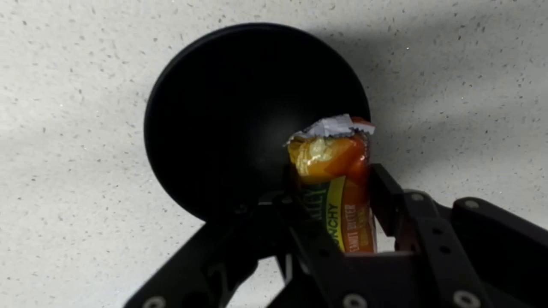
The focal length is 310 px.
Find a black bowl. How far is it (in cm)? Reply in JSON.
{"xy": [257, 79], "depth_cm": 19.6}
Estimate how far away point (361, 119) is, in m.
0.161
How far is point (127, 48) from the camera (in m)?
0.199
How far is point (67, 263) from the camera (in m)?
0.268
